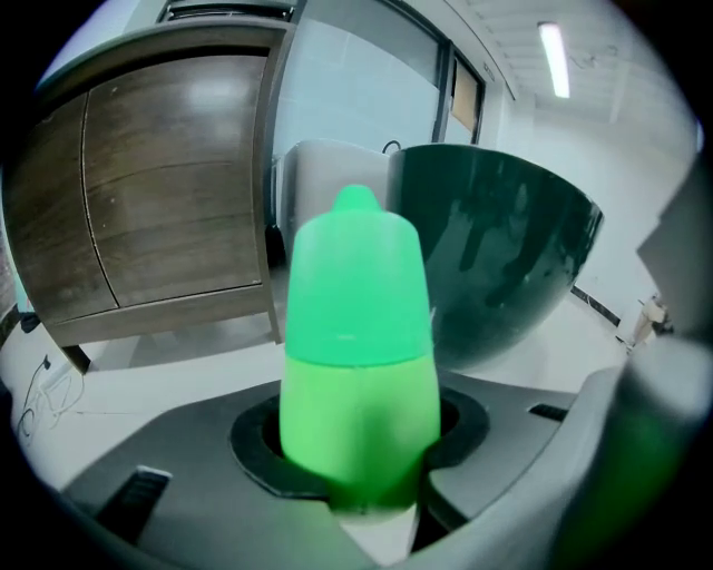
Relative to the camera, point <225, 297> sits at a depth of 31 cm.
The segment joining point <432, 248> and point <380, 138> has a length of 147 cm.
Point <233, 290> lies at roughly 31 cm from the camera.
Given point <273, 176> and point <432, 248>, the farther one from the lens is point <273, 176>.
The camera sees point <339, 141> at a depth of 40 cm.
A string stretched from point <273, 176> to point <225, 297> would measure 100 cm.
Depth-wise, of point <380, 138> and point <233, 271>, the nearer is point <233, 271>.
Straight-line distance, point <233, 290> to point <233, 271>: 4 cm.
